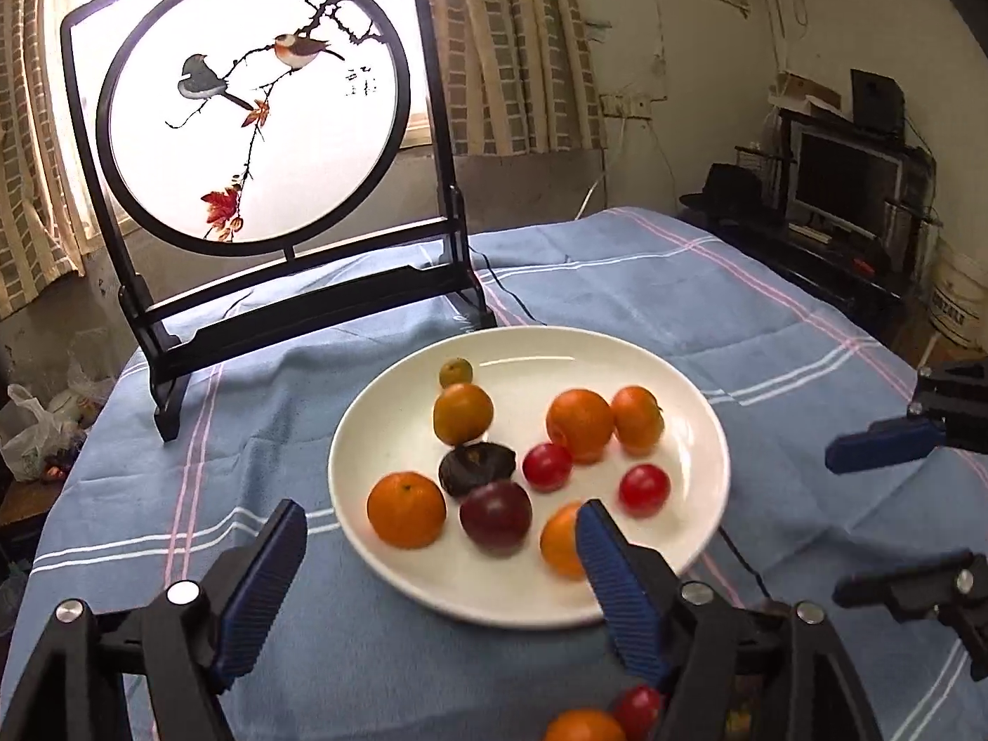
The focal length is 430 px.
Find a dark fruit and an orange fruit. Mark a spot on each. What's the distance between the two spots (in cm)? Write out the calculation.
Dark fruit: at (494, 512), depth ≈ 21.0 cm
Orange fruit: at (404, 503), depth ≈ 22.3 cm
Gap in the image plane ≈ 4.6 cm
Depth gap = 22.3 - 21.0 = 1.3 cm
Distance = √(gap in the image plane² + depth gap²) = √(4.6² + 1.3²) = 4.8 cm
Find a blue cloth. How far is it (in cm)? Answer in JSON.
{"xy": [385, 721], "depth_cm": 15.8}
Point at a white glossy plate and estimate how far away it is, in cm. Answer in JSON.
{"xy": [385, 433], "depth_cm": 30.6}
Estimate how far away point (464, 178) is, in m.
1.033
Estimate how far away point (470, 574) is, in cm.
21.7
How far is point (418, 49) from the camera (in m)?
0.309
